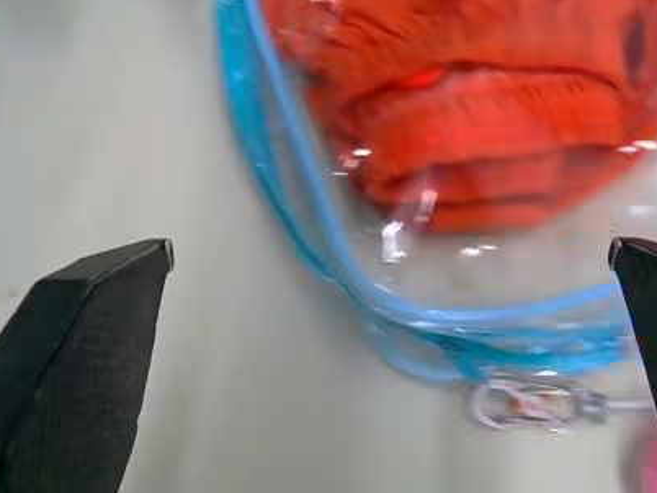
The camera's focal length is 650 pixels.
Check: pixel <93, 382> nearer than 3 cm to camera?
No
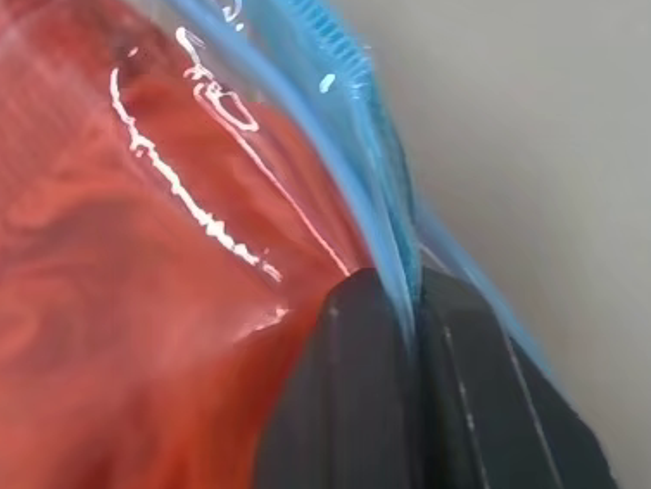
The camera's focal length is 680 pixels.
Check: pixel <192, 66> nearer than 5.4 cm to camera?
No
